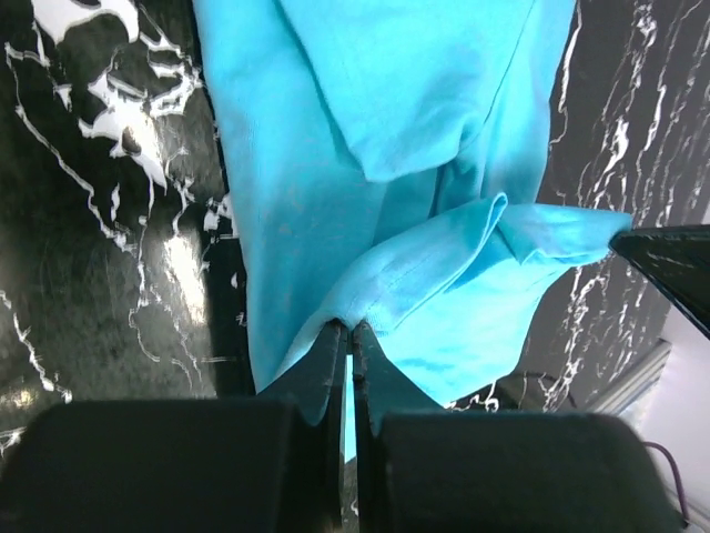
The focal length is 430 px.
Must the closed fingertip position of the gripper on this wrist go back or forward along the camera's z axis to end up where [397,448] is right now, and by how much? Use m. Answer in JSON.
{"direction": "back", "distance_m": 0.116}

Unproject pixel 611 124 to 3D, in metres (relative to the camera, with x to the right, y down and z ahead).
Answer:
(0.194, -0.111, 0.326)

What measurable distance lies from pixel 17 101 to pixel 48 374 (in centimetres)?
9.9

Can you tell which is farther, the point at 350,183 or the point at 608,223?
the point at 608,223

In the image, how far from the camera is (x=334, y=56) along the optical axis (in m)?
0.164

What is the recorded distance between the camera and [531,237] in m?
0.216

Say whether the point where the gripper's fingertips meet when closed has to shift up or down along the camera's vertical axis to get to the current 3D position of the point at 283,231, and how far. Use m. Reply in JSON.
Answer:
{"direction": "up", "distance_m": 0.036}

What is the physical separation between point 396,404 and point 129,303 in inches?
5.37

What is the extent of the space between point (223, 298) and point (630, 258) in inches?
8.62

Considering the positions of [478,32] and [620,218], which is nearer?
[478,32]

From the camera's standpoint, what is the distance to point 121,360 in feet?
0.585

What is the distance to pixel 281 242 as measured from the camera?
0.182 m

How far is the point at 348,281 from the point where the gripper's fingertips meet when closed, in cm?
1.8

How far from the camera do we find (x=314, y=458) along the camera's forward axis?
0.161 ft

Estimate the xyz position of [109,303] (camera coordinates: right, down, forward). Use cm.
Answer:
(-9.6, 1.3, 16.7)

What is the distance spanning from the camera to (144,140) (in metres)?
0.152

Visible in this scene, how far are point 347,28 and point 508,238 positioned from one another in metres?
0.123

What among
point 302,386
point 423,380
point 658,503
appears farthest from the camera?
point 423,380

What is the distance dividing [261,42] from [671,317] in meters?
0.775

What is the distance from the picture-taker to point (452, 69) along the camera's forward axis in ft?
0.644

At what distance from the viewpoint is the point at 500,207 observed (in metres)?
0.204

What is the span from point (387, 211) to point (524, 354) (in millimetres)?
253

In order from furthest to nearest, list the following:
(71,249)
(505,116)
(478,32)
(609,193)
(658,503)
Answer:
(609,193), (505,116), (478,32), (71,249), (658,503)

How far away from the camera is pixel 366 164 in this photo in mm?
183

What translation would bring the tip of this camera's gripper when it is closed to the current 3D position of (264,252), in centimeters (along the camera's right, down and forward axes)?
(-3.6, -2.7, 3.0)

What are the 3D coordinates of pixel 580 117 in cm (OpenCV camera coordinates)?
(15.6, -10.7, 29.8)
